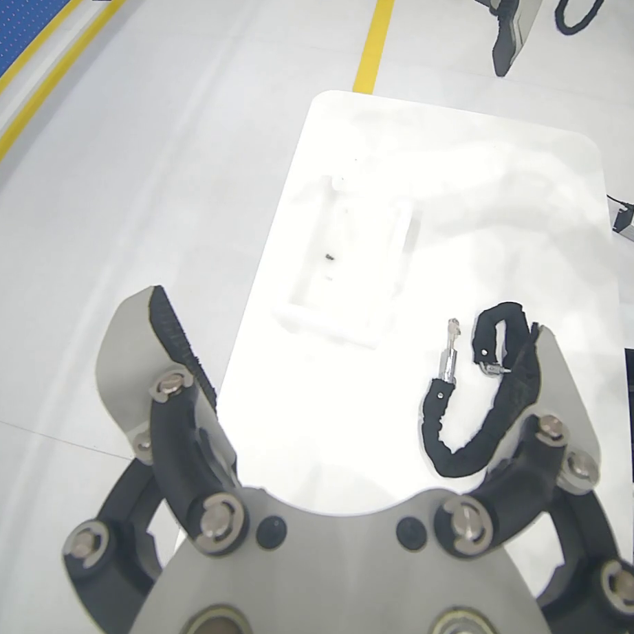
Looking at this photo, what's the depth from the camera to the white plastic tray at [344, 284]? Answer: 51.8 centimeters
